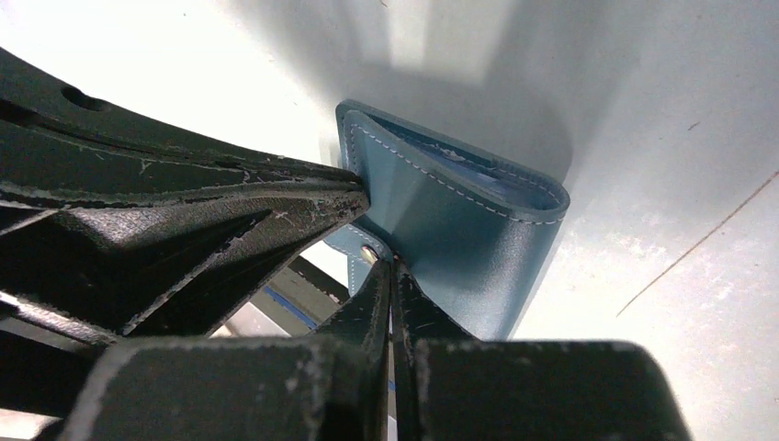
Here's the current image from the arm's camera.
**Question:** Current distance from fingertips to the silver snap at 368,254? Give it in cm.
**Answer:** Distance is 1.0 cm.

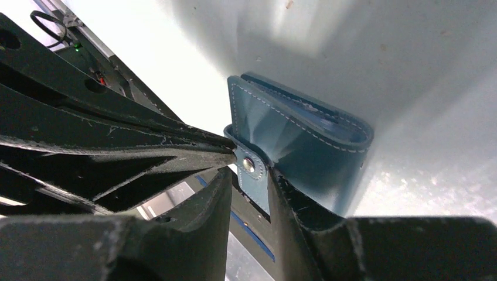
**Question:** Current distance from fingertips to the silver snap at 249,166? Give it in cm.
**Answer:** Distance is 0.5 cm.

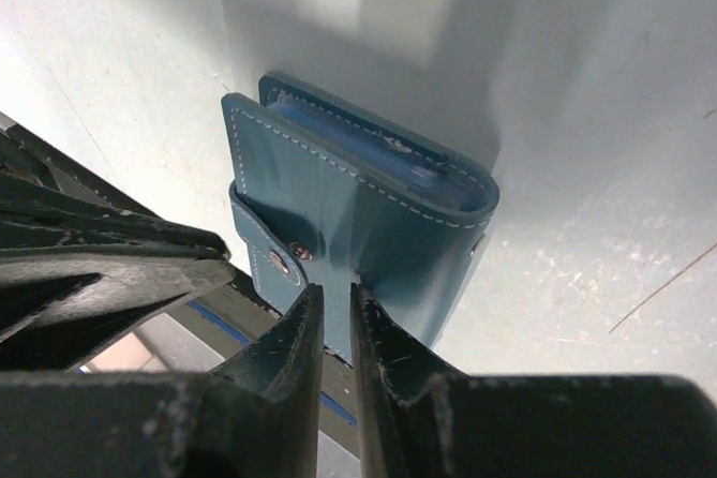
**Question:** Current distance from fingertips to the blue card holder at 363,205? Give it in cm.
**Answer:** Distance is 3.9 cm.

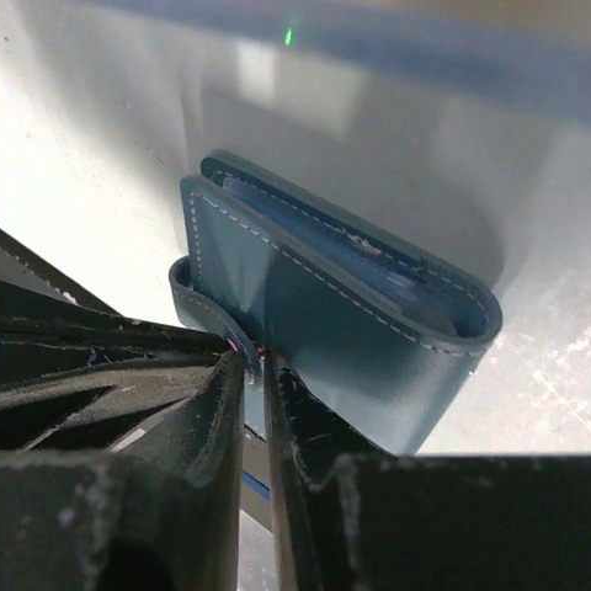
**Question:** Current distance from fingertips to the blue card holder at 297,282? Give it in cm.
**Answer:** Distance is 3.9 cm.

